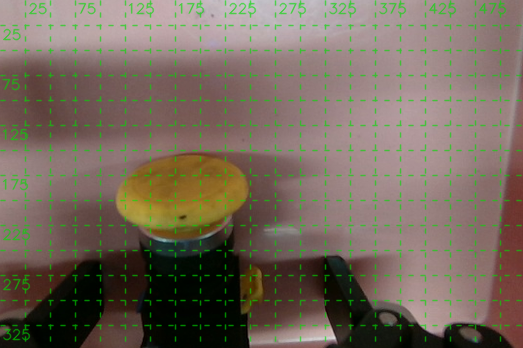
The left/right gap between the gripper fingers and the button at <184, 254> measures 0.5 cm left.
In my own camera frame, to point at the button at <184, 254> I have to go up.
